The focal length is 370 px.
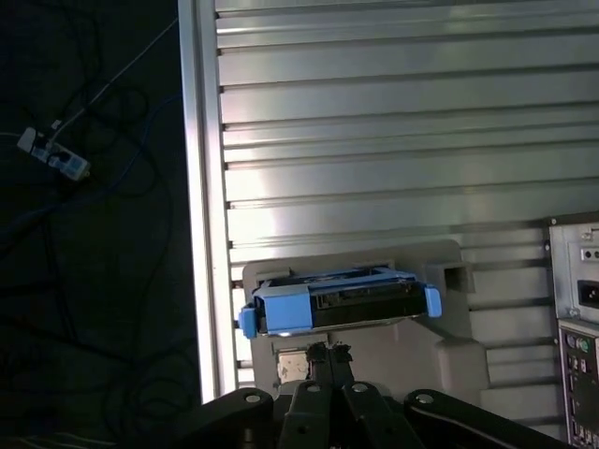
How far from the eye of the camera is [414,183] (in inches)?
14.79

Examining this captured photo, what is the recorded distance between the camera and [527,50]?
383 millimetres

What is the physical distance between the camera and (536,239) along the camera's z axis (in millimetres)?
375

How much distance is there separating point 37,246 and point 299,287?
1.255 m

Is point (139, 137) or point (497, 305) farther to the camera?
point (139, 137)

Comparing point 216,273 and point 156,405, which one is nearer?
point 216,273

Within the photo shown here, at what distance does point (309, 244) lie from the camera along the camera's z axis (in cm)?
37.2

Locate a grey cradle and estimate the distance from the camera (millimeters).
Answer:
(449, 349), 227 millimeters

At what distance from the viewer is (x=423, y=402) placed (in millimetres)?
106

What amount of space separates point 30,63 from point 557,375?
1580 mm

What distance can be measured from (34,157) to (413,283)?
4.482ft

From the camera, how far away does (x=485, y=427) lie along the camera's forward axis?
3.69 inches

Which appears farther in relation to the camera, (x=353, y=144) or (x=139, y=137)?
(x=139, y=137)

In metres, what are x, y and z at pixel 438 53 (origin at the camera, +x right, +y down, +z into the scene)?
(0.145, -0.182, 0.382)

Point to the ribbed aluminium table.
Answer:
[374, 140]

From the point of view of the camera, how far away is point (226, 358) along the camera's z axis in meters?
0.366

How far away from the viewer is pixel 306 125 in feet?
1.237

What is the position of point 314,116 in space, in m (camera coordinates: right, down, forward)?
(0.016, -0.115, 0.377)

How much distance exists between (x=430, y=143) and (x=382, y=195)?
7.4 centimetres
